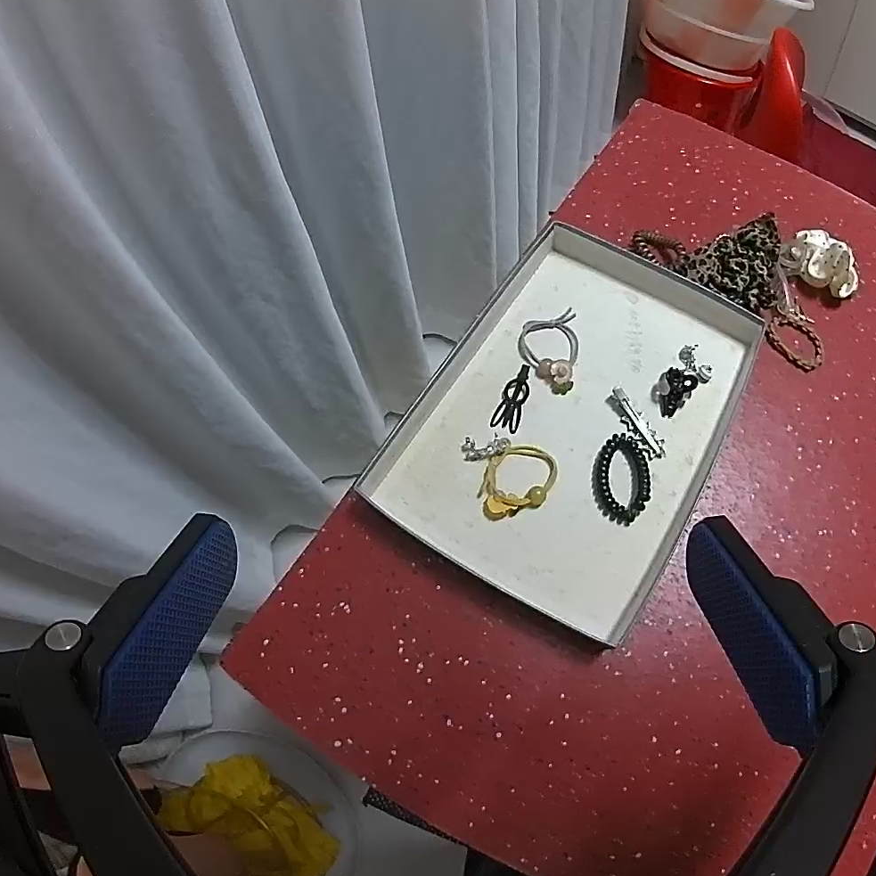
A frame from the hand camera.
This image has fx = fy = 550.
how wide the white tray at (580, 568) is? Roughly is fine.
22 cm

What is the depth value of the white tray at (580, 568)? Roughly is fine.
36 cm

